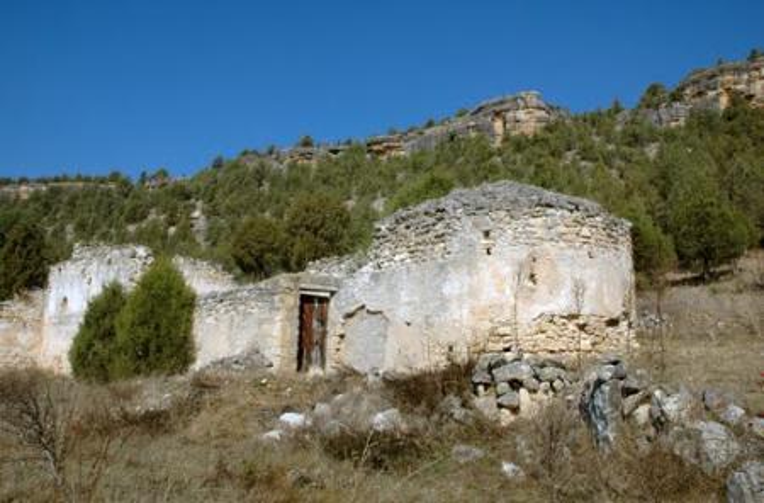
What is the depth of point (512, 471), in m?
5.793
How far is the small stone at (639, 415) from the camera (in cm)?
601.8
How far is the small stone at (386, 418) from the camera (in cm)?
727.3
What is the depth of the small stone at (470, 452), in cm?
632.8
